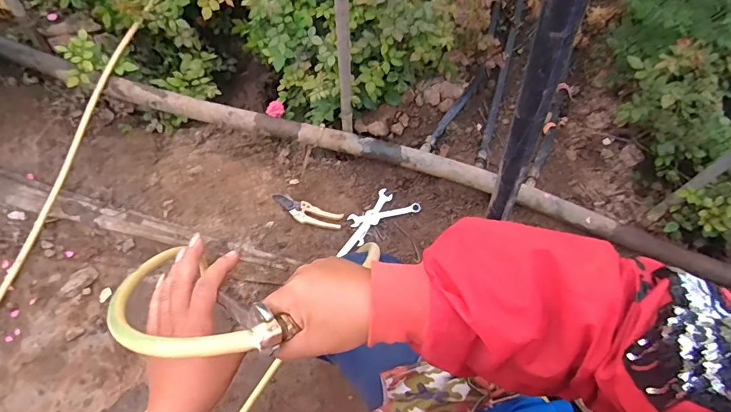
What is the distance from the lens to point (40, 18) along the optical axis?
3.894ft

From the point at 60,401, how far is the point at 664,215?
53.43 inches

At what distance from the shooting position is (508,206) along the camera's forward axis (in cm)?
57.5

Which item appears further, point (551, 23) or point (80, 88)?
point (80, 88)

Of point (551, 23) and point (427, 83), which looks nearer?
point (551, 23)

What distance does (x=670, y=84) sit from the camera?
853 mm

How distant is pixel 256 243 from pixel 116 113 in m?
0.56

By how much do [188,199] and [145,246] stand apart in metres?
0.14

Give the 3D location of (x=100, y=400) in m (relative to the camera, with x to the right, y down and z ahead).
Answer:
(-0.522, 0.384, 0.876)

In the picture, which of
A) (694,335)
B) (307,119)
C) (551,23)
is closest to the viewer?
(694,335)

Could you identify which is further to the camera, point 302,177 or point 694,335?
point 302,177

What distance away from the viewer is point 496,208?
592 mm

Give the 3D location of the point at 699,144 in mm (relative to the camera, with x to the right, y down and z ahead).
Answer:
(763, -141, 977)

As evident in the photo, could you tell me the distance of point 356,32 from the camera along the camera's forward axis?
115.7 centimetres

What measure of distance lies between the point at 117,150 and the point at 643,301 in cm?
122.3

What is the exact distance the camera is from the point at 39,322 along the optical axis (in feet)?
3.15

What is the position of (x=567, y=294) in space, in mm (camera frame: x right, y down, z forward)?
(142, 62, 302)

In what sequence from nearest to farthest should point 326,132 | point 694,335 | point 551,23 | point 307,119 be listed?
point 694,335
point 551,23
point 326,132
point 307,119

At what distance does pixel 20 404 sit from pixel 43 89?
77.6 cm

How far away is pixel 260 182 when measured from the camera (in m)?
1.10

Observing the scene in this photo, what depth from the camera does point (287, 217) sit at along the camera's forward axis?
1.05 metres

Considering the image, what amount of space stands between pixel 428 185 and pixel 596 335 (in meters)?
0.81

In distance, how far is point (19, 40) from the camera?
115.2 cm
